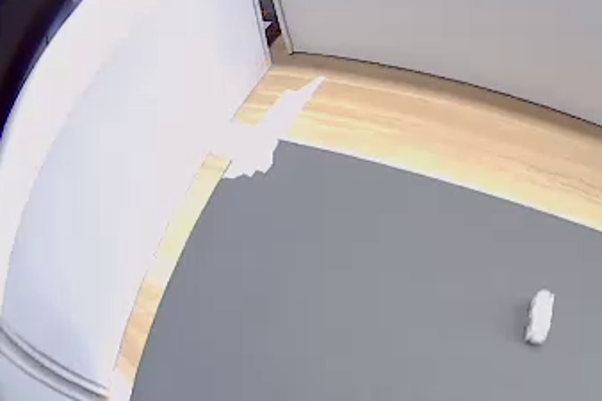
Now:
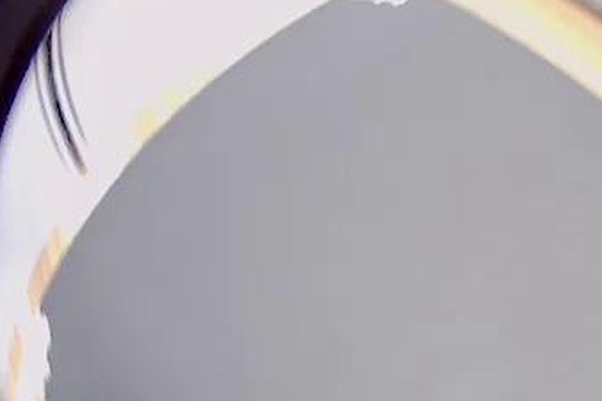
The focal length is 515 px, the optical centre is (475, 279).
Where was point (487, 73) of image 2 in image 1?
[353, 215]
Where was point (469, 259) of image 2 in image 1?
[383, 390]
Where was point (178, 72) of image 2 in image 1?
[132, 299]
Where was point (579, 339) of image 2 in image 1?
out of view
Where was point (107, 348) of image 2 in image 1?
out of view
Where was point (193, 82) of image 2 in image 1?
[147, 306]
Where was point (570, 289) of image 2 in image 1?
[468, 385]
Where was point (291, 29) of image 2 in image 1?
[195, 232]
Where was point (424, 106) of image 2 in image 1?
[313, 272]
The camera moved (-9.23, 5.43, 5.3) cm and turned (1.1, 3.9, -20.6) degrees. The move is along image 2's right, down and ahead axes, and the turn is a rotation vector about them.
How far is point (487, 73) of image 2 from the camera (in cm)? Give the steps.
In image 1: (353, 215)
Lens distortion: too large to triangulate
Depth by eye ≈ 27.9 cm
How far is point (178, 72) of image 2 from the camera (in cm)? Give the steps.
In image 1: (132, 299)
Lens distortion: too large to triangulate
Depth by eye ≈ 23.1 cm
